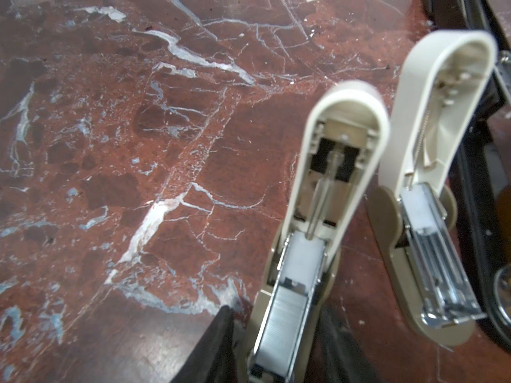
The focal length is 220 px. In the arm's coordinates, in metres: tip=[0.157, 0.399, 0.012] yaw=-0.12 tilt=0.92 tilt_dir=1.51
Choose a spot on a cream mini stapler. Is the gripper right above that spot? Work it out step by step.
Cream mini stapler: at (449, 63)
Where the gripper would land: (271, 316)
Gap right in the image ≈ 0.062 m
Gap up in the image ≈ 0.070 m
Image right, in the arm's axes = (cos(yaw), sin(yaw)) = (cos(-0.12), sin(-0.12)) = (0.993, -0.120)
Image up, in the arm's axes = (-sin(yaw), cos(yaw)) = (0.120, 0.993)
Move = gap right * image right + gap up * image up = 0.062 * (0.993, -0.120) + 0.070 * (0.120, 0.993) = (0.070, 0.062) m
New position = tip + move = (0.157, 0.399) + (0.070, 0.062) = (0.227, 0.461) m
Length of the move = sqrt(0.070^2 + 0.062^2) = 0.094 m
Lined up (within 0.02 m)? 0.094 >= 0.02, so no
